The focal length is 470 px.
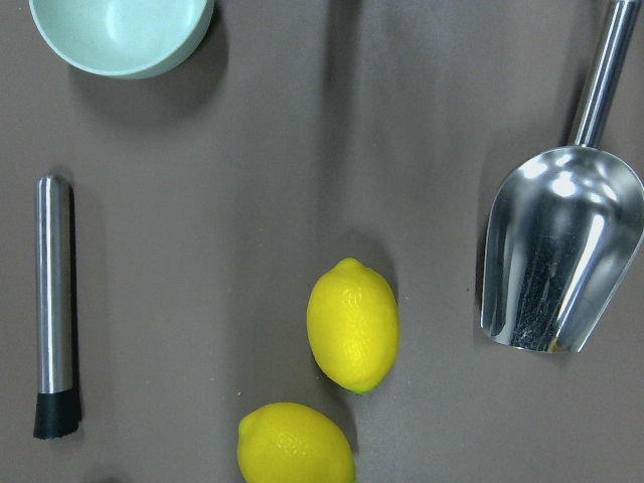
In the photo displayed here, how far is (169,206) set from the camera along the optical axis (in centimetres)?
37.6

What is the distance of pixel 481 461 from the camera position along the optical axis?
352 mm

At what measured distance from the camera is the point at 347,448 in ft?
1.093

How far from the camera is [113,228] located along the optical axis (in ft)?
1.254

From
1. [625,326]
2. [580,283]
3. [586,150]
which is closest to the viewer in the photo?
[586,150]

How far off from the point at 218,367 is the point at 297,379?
64 millimetres

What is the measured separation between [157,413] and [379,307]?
0.693ft

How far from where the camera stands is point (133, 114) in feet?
1.244

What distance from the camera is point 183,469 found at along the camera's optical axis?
378 mm

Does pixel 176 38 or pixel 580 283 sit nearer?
pixel 580 283

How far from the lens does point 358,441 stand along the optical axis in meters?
0.362

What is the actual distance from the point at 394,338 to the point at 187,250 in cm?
17.9

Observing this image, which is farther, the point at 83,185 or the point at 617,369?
the point at 83,185

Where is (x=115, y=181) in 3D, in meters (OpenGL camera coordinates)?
(-0.171, 0.048, -0.381)

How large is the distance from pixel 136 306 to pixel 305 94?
21.9 cm

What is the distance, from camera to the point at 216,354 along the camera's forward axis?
37.4cm

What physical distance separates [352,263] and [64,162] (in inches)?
10.10

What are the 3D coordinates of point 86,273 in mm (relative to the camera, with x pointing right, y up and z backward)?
(-197, -27, -385)

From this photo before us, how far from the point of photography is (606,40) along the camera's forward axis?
0.290 m

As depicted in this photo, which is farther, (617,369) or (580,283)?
(617,369)

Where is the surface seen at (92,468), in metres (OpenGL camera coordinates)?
(-0.193, -0.191, -0.387)

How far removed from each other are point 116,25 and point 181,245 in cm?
18.4

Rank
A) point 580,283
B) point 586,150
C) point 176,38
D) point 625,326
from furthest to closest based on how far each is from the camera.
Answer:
1. point 176,38
2. point 625,326
3. point 580,283
4. point 586,150
